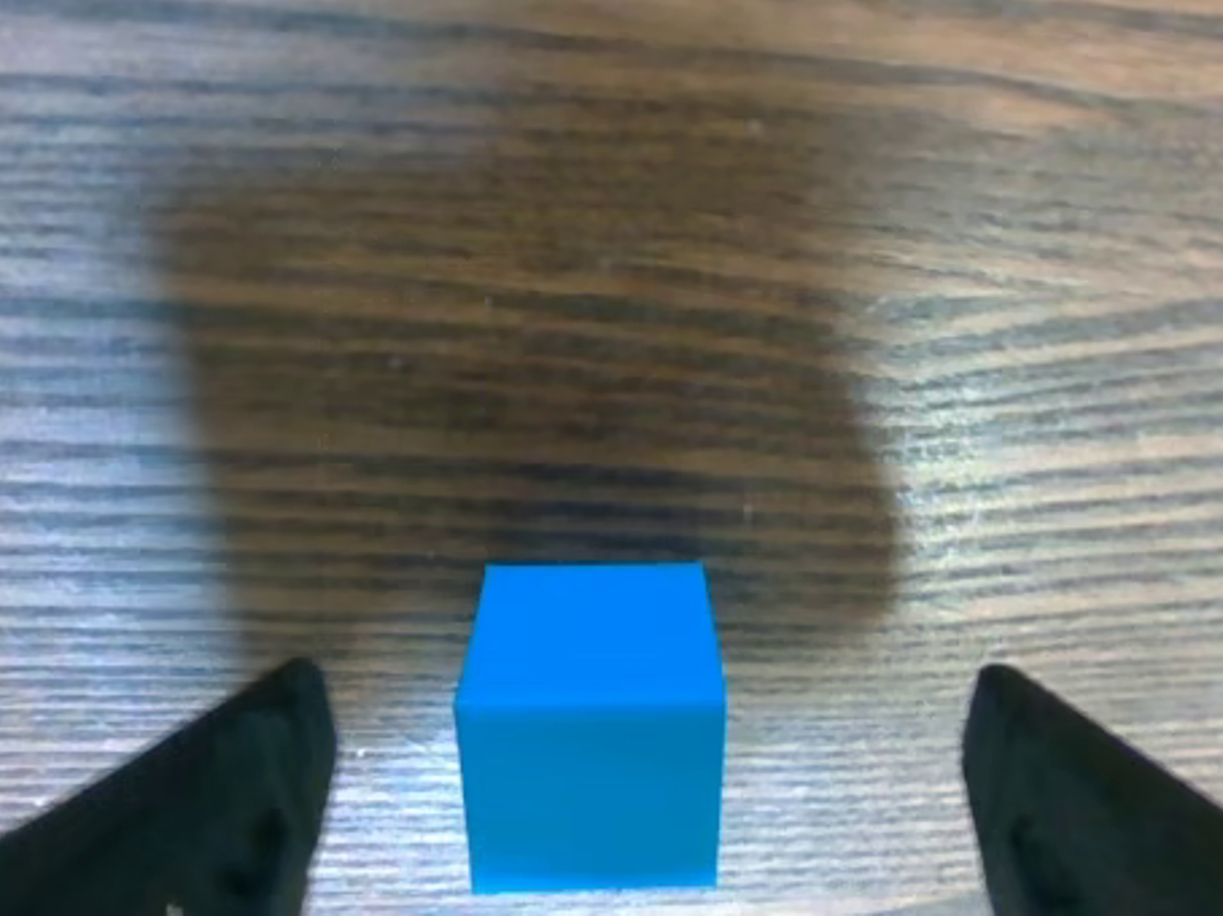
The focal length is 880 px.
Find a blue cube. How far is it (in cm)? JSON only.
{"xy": [593, 723], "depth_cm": 8.3}
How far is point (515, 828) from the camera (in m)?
0.09
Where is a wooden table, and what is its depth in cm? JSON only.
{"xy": [1197, 268], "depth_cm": 9.8}
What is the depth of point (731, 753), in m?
0.12
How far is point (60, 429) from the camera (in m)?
0.10
